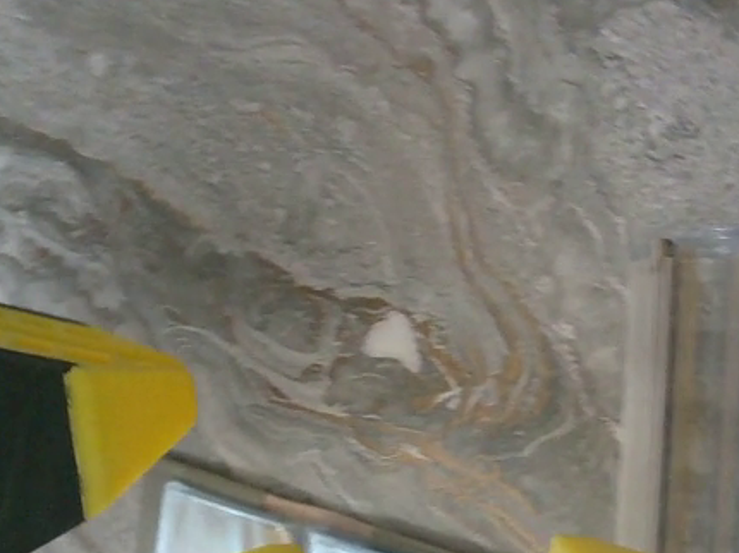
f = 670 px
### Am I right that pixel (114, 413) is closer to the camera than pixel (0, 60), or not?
yes

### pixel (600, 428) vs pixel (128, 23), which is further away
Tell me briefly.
Pixel (128, 23).

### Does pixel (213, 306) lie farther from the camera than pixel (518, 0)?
yes

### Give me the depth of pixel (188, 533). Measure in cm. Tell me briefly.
The camera is 26 cm from pixel (188, 533).

